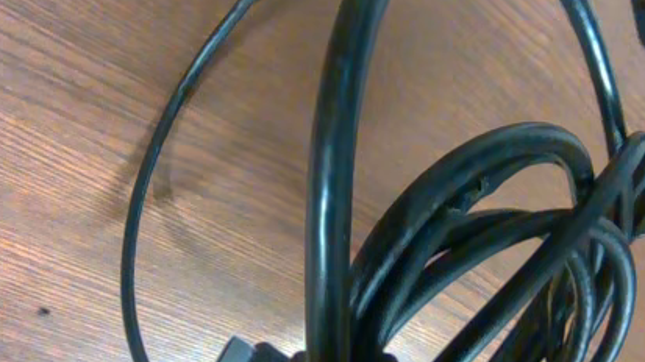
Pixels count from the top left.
How far does the point at (x=67, y=149) lie from the point of view of this shot? Roughly is fine. Reply in plain English.
The estimated depth of the point at (x=67, y=149) from the camera is 233 millimetres.
How far does the point at (x=275, y=66) lie from the point of view of this shot? Roughly is fine. Reply in plain English.
The estimated depth of the point at (x=275, y=66) from the camera is 259 millimetres.
How far does the point at (x=400, y=303) lie from the point of view of this shot? Roughly is fine. Reply in plain English.
The estimated depth of the point at (x=400, y=303) from the camera is 101 millimetres.
